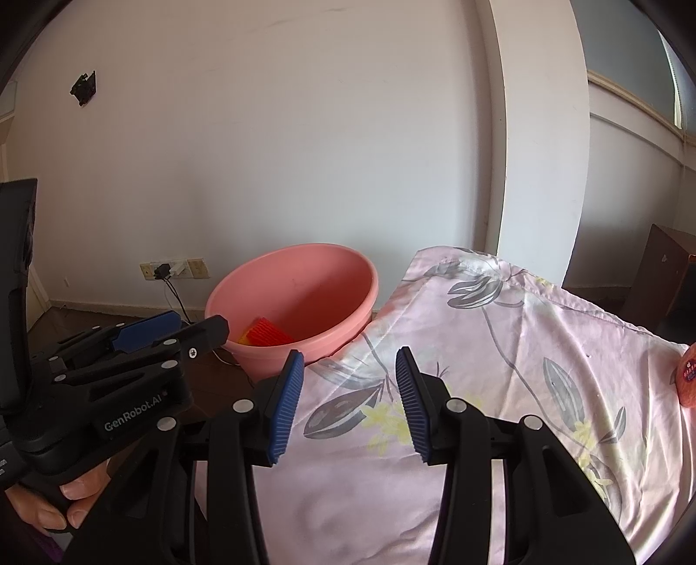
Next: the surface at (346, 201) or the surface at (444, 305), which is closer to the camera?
The surface at (444, 305) is the nearer one.
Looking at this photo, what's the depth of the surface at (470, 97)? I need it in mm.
It's roughly 518 mm from the lens.
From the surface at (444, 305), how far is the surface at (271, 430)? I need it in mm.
Estimated: 286 mm.
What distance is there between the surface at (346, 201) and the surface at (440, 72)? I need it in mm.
~463 mm
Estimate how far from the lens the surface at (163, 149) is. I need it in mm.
Maybe 677 mm.
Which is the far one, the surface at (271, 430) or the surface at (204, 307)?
The surface at (204, 307), by depth.
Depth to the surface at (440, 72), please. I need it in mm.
Close to 494 mm.
